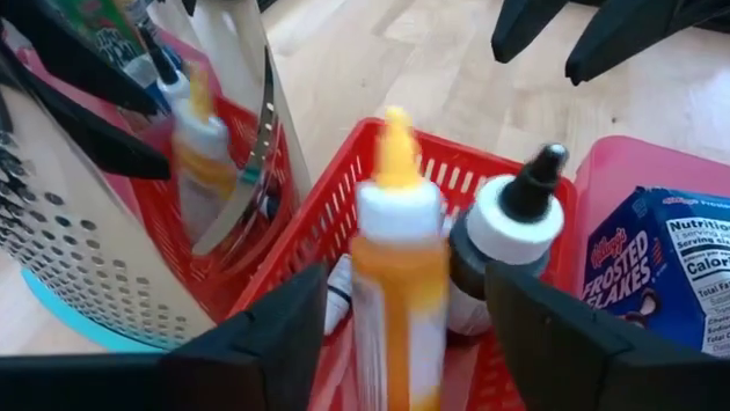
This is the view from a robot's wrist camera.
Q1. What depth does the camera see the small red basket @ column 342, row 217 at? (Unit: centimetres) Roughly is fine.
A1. It's about 20 cm away.

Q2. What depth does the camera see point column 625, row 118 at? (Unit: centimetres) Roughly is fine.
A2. 29 cm, roughly.

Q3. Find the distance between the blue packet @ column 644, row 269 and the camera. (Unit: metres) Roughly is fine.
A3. Approximately 0.15 m.

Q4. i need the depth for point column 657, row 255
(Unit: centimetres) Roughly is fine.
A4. Maybe 14 cm.

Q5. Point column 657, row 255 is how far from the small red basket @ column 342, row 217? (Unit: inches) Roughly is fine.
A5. Best guess: 5 in.

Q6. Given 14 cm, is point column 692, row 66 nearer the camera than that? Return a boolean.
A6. false

